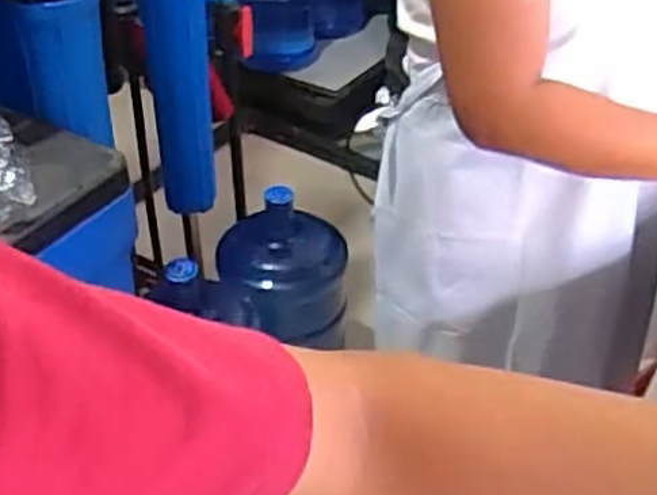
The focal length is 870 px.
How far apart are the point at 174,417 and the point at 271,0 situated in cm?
218.3

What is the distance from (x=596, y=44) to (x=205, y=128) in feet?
3.17

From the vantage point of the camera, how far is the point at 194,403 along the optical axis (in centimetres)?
28.0

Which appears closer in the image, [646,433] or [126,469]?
[126,469]

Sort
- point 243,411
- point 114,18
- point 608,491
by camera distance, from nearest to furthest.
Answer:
point 243,411 < point 608,491 < point 114,18

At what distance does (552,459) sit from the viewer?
0.33 m

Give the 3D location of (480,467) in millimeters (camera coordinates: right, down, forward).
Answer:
(55, 80, 331)

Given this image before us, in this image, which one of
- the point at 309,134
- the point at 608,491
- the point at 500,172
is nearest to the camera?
the point at 608,491

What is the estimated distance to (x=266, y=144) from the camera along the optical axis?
2445mm

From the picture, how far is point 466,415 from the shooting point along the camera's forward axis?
333 millimetres

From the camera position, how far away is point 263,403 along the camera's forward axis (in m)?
0.30

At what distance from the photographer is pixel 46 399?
0.24 metres

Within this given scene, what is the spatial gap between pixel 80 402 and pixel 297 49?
7.522 ft

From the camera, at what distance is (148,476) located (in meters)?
0.27

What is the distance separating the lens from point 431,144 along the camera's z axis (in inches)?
37.86

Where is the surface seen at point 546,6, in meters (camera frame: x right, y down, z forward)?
(0.190, -0.212, 0.777)

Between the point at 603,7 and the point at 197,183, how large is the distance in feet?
3.60

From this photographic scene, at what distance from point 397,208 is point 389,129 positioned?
0.09 meters

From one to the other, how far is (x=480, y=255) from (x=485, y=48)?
0.26 metres

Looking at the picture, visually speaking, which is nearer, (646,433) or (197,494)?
(197,494)

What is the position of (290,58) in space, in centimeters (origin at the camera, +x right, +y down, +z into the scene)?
(-11.0, -54.5, 250.6)

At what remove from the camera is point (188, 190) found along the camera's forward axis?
5.979 feet
